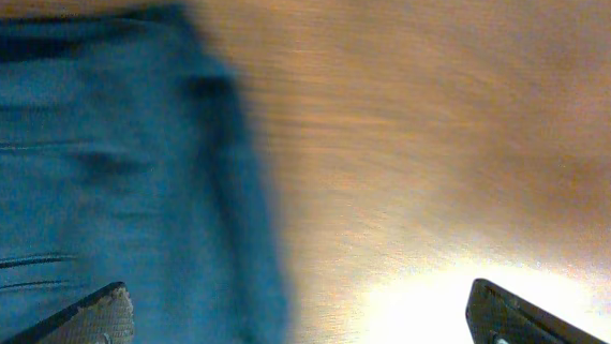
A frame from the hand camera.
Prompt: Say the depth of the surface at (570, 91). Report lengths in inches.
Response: Depth: 9.5 inches.

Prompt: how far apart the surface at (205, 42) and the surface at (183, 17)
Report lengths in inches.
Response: They're about 0.7 inches apart.

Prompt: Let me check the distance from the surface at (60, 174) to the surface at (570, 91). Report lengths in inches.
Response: Around 13.2 inches.

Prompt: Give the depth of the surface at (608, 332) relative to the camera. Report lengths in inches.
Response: It's about 10.8 inches away.

